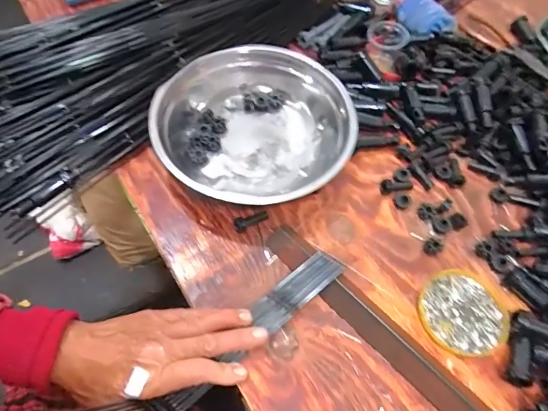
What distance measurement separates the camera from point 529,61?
1.875 feet

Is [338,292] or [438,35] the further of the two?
[438,35]

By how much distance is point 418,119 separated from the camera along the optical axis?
481 millimetres

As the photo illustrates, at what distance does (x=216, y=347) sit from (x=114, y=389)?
9.0cm

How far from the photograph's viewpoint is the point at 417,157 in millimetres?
485

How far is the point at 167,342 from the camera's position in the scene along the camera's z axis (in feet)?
1.127

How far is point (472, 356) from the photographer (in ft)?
1.221

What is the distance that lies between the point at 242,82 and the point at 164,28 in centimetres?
11.4

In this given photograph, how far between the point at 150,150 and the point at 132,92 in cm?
6.9

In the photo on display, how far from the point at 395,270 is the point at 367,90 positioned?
246 millimetres

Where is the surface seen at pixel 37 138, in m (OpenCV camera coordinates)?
(-0.261, -0.074, 0.420)

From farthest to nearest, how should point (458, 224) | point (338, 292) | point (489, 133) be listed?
point (489, 133) > point (458, 224) > point (338, 292)

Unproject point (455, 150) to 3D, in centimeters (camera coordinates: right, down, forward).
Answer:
(22.8, -6.9, 49.8)

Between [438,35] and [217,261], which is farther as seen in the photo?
[438,35]

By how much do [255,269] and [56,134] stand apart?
0.879 ft

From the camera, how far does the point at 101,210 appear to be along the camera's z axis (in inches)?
39.77

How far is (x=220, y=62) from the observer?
483 millimetres

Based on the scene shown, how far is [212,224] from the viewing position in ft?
1.407

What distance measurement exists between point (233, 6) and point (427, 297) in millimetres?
421

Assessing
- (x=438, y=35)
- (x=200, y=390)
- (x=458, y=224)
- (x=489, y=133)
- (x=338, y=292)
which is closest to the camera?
(x=200, y=390)

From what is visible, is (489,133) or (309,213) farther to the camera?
(489,133)

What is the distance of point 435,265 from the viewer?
16.67 inches

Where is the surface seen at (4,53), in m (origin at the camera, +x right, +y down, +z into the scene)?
(-0.320, -0.180, 0.454)
